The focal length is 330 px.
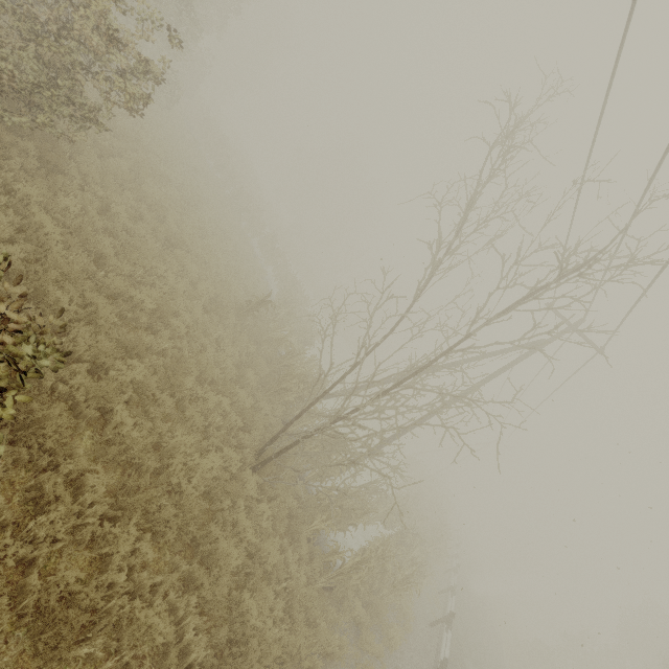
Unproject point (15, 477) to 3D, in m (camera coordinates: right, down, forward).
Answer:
(-4.09, 1.83, 4.29)

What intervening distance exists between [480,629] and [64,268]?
31.3m

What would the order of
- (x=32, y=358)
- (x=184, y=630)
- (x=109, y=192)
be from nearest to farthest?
(x=32, y=358) → (x=184, y=630) → (x=109, y=192)

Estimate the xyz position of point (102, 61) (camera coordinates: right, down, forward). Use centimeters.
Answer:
(-497, -586, 718)

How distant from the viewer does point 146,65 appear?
7219 millimetres

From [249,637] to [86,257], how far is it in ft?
26.2

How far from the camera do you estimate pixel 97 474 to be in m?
5.28

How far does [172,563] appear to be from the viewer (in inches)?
219

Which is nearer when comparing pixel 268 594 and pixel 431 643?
pixel 268 594

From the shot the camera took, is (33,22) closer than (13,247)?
No

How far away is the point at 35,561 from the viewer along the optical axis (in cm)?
390

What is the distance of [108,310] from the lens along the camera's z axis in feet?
21.6

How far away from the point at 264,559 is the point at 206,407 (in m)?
3.56

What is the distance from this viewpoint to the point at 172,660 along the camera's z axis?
175 inches

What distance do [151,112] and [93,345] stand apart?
18.6m

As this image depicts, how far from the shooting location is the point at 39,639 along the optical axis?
3.60m

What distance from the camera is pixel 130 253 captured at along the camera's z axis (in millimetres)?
8398

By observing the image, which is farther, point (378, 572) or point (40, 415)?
point (378, 572)

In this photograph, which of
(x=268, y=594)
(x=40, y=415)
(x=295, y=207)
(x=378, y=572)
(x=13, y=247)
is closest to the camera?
(x=40, y=415)
